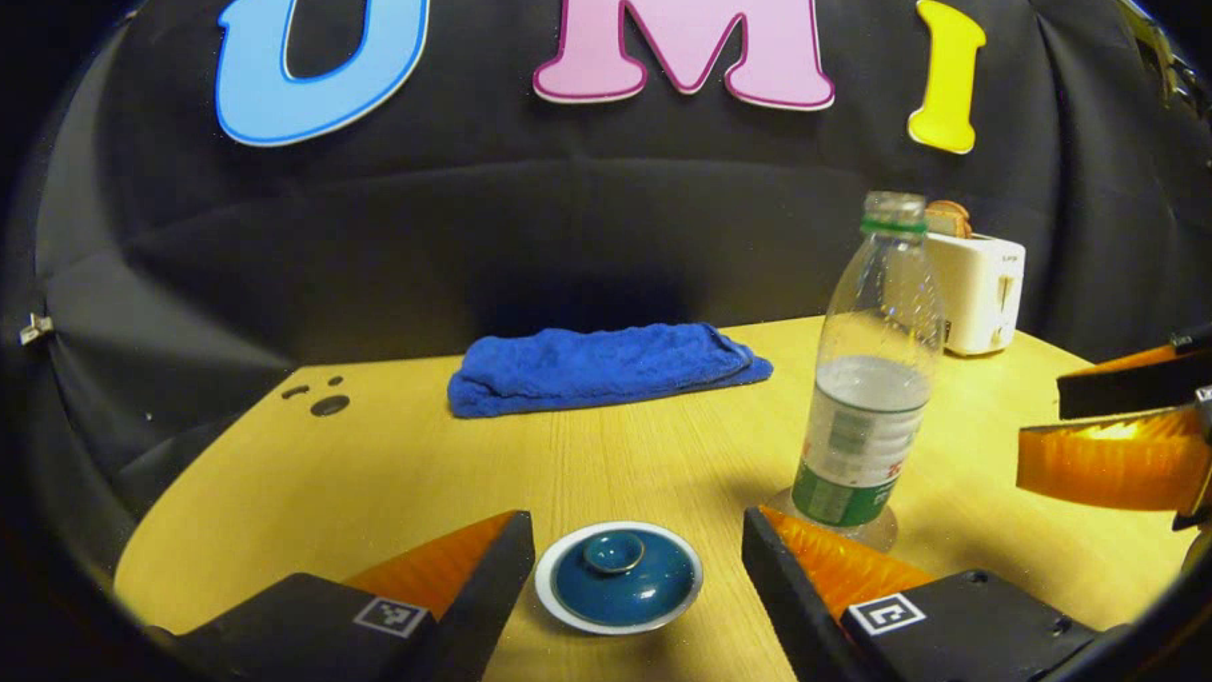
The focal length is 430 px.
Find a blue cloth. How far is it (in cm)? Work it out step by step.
Position in the image: (555, 370)
Edges: (451, 379), (748, 349)
Apparent size = √((748 - 451)² + (379 - 349)²) = 299 px
Real size ≈ 33.3 cm
Distance from the camera = focal length × real size / apparent size = 430 × 33.3 / 299 = 47.9 cm
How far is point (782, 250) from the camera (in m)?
0.555
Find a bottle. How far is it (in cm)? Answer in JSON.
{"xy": [882, 330], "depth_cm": 16.3}
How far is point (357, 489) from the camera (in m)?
0.286
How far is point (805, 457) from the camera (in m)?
0.209
